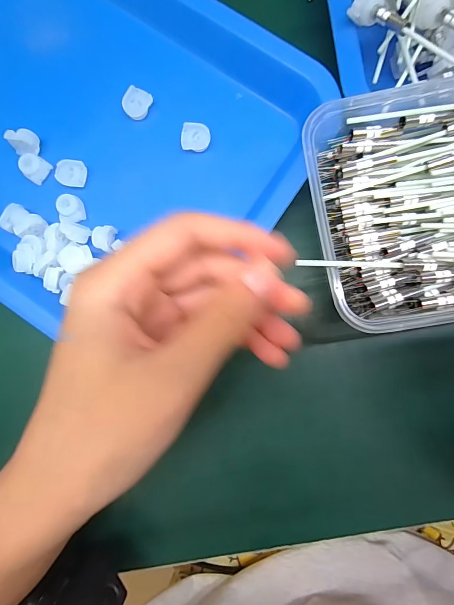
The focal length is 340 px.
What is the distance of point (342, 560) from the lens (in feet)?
1.12

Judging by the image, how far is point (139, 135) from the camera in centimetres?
23.2

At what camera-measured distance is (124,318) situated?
0.12 metres

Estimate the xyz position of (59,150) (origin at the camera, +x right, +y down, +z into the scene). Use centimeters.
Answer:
(-11.5, -10.4, 23.0)

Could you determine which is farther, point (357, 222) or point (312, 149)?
point (357, 222)

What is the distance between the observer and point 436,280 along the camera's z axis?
0.17m

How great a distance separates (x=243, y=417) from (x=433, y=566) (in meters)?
0.31

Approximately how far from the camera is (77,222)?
222 millimetres

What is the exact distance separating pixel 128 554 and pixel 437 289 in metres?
0.23

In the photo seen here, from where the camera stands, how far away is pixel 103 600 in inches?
6.76

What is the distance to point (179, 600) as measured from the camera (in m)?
0.32

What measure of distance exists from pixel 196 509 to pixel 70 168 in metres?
0.24

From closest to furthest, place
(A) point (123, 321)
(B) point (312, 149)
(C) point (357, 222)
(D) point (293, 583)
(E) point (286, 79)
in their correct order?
1. (A) point (123, 321)
2. (B) point (312, 149)
3. (C) point (357, 222)
4. (E) point (286, 79)
5. (D) point (293, 583)

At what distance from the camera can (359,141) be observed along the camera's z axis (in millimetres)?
180

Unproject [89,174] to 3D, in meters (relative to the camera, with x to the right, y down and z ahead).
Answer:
(-0.092, -0.086, 0.226)

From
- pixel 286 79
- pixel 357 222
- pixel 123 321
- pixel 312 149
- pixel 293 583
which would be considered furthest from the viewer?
pixel 293 583

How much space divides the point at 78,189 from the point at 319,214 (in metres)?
0.16

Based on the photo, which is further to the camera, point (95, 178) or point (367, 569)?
point (367, 569)

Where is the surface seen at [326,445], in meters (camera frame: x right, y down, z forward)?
(0.063, 0.091, 0.213)

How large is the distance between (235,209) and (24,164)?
142 millimetres

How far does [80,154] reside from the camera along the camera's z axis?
22.9cm

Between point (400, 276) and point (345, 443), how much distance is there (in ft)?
0.36

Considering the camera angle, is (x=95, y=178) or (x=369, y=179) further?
(x=95, y=178)
